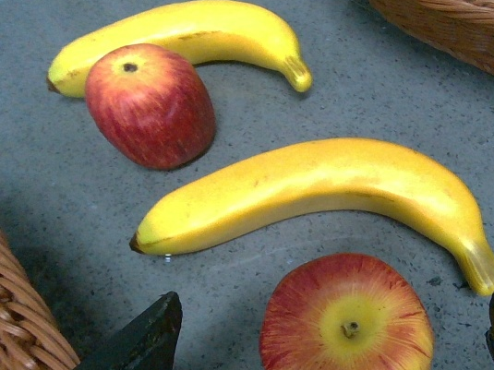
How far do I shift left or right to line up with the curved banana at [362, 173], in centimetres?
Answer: Right by 2.6 centimetres.
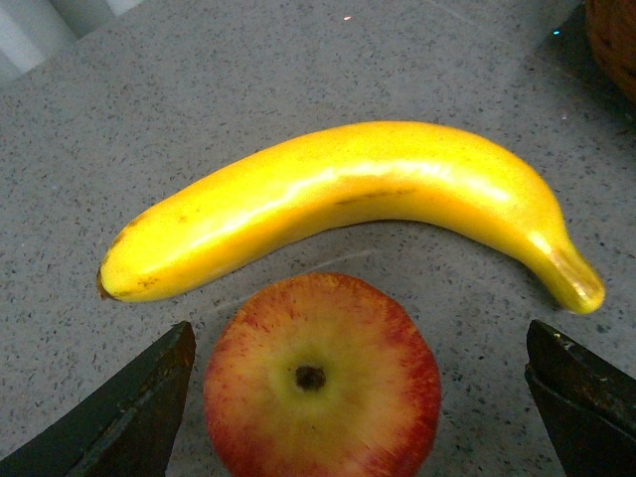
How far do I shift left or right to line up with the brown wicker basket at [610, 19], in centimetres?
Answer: Right by 12.0 centimetres.
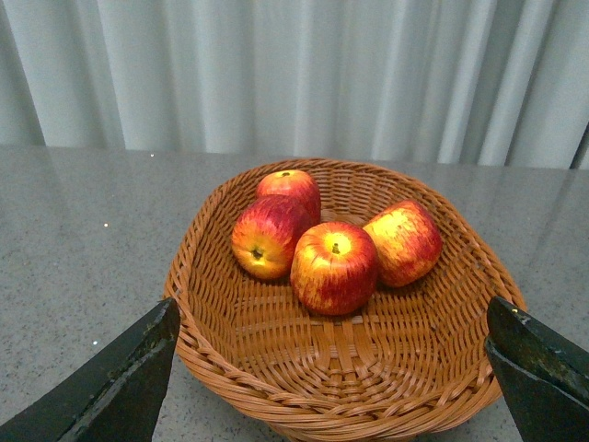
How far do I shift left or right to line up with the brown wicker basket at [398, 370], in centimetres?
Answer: Right by 6.2 centimetres.
